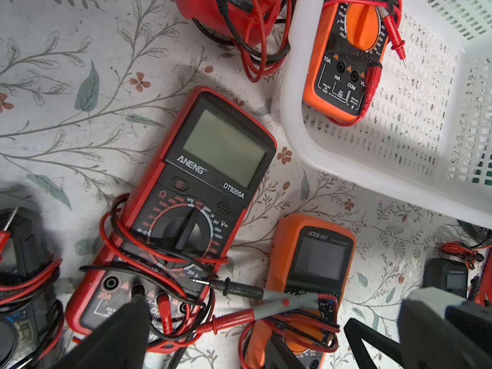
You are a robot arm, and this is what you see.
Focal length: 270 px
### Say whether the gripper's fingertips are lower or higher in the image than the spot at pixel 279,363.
In the image, the gripper's fingertips appear higher than the spot at pixel 279,363.

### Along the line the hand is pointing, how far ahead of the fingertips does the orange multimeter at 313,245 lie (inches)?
Roughly 5.2 inches.

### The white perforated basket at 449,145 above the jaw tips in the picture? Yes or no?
Yes.

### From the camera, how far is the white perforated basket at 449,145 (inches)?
I'd estimate 14.8 inches.

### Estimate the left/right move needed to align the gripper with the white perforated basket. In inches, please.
Something like 9.9 inches right.

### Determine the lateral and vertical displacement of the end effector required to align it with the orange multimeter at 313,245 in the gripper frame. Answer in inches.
It's 1.7 inches right and 3.6 inches down.

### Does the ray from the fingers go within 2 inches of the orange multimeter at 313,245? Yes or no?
no

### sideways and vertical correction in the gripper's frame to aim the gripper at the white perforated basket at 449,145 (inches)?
You'd move 9.9 inches right and 2.4 inches down.

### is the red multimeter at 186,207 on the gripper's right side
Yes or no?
no

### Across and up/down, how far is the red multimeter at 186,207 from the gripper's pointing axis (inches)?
The gripper should go 2.5 inches left and 1.3 inches down.

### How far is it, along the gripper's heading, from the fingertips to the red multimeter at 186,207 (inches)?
Approx. 4.2 inches.

